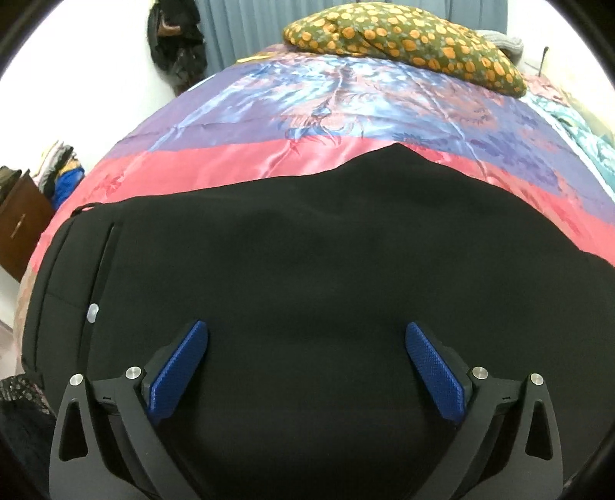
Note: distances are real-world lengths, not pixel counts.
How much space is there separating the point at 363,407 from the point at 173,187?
0.784 feet

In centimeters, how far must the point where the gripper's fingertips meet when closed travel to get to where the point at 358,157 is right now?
11.0

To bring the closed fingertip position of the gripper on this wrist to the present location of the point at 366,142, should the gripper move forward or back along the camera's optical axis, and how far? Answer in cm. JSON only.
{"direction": "forward", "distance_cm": 9.2}

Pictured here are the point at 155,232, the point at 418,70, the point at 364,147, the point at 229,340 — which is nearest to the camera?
the point at 229,340

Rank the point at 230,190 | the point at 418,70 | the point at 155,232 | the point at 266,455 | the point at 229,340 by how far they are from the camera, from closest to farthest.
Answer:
the point at 266,455 < the point at 229,340 < the point at 155,232 < the point at 230,190 < the point at 418,70

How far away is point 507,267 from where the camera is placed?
0.333 feet

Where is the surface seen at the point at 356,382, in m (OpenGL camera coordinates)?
(0.022, -0.053, -0.087)

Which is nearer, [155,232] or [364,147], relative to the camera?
[155,232]

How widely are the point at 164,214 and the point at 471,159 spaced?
11.79 inches

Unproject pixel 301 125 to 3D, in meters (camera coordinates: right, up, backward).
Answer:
(-0.003, 0.157, -0.258)

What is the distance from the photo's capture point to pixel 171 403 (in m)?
0.06

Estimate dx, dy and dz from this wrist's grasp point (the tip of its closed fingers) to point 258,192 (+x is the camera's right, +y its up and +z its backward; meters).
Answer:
(-0.028, 0.072, -0.008)

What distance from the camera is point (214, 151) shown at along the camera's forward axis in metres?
0.24

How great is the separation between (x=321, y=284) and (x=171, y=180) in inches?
8.18

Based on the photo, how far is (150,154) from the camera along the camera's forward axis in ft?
0.88

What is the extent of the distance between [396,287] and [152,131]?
46.5 cm

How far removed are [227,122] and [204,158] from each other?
0.331 ft

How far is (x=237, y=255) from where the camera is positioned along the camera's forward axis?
114 mm

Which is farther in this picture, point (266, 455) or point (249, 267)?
point (249, 267)

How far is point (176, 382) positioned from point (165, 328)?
0.04 m

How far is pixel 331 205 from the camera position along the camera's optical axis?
132mm

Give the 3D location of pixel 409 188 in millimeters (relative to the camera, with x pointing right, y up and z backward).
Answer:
(64, 40, -131)

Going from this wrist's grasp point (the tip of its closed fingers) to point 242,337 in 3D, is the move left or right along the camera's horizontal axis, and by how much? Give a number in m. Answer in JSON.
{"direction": "left", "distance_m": 0.027}

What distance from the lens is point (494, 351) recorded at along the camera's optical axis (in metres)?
0.08

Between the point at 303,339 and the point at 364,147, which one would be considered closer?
the point at 303,339

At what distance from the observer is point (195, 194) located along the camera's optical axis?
13.4 cm

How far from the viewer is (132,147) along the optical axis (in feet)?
1.01
